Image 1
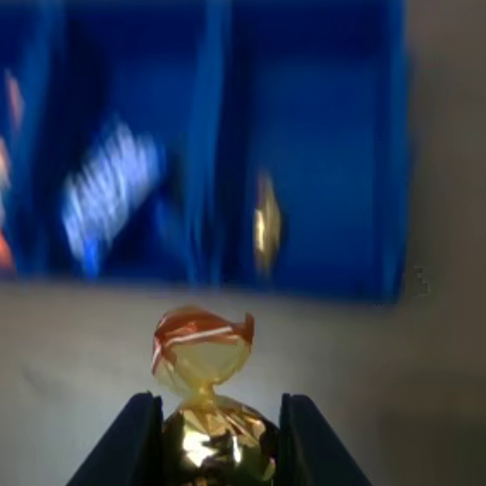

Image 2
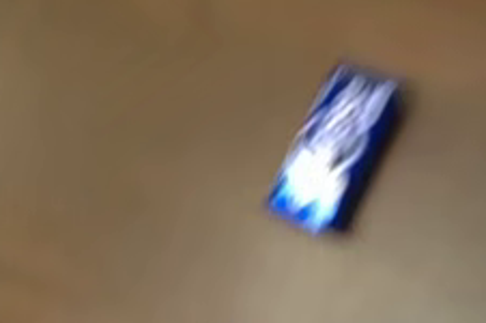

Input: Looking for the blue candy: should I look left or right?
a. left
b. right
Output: b
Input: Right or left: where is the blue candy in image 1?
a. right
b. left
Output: b
